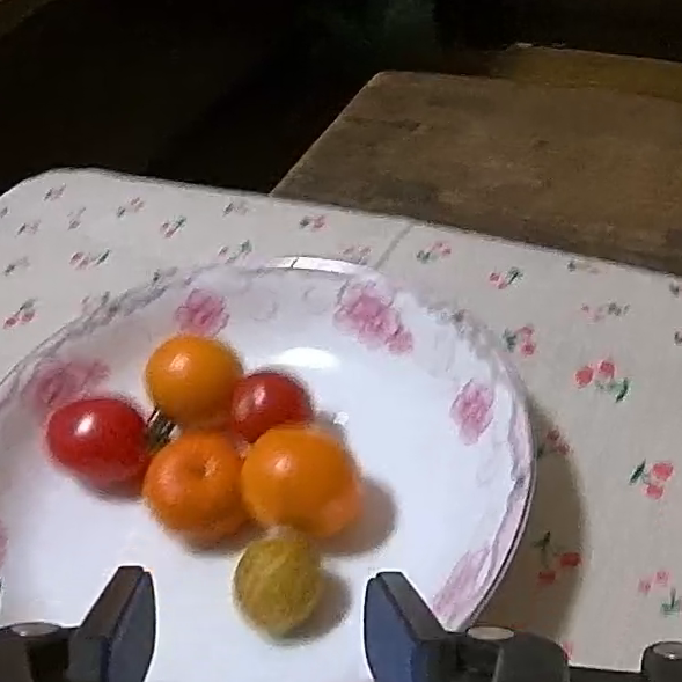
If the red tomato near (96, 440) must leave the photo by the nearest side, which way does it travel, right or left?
left
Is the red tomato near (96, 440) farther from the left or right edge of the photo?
right
